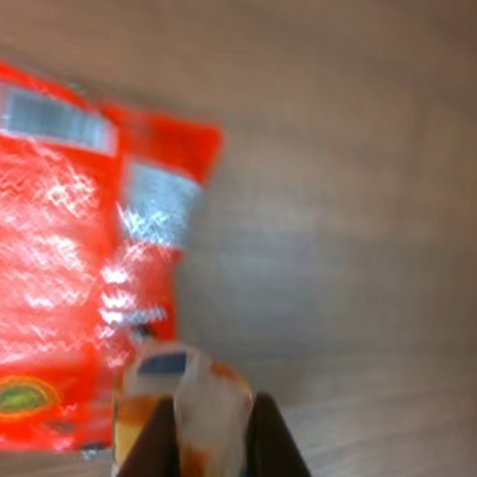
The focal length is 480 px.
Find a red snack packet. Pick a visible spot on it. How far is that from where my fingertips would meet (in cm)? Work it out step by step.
Where the fingertips would meet: pixel (213, 422), depth ≈ 9.5 cm
Red snack packet: pixel (13, 399), depth ≈ 19.7 cm
Ahead = object depth − fingertip depth = 19.7 − 9.5 = 10.2 cm
Right of the fingertips ≈ -8.4 cm
Down from the fingertips ≈ 2.7 cm
Total distance = √(ahead² + right² + down²) = √(10.2² + (-8.4)² + 2.7²) = 13.5 cm
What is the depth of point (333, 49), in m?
0.289
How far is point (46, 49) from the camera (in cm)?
20.5
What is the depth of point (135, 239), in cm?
19.8
